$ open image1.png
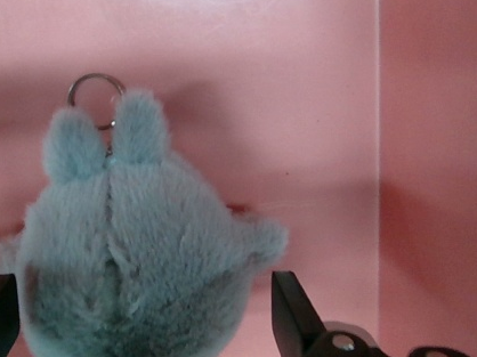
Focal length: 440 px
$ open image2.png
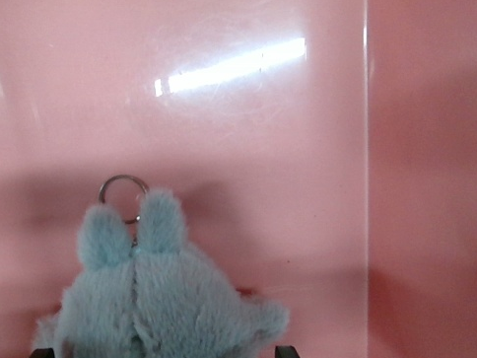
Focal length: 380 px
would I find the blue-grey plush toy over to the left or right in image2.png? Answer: left
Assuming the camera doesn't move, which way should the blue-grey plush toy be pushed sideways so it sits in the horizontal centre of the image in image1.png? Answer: right
